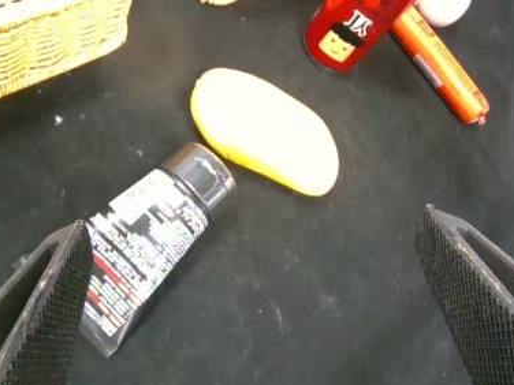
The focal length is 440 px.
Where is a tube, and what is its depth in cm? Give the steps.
Pixel: (149, 225)
Edge pixels: (103, 213), (174, 265)
Size in the image = sqrt((174 - 103)^2 + (265 - 213)^2) = 88 px
Real size ≈ 5.2 cm
Distance from the camera = focal length * real size / size in the image = 440 * 5.2 / 88 = 26.0 cm
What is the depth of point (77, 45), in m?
0.293
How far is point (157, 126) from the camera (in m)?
0.316
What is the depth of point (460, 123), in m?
0.445
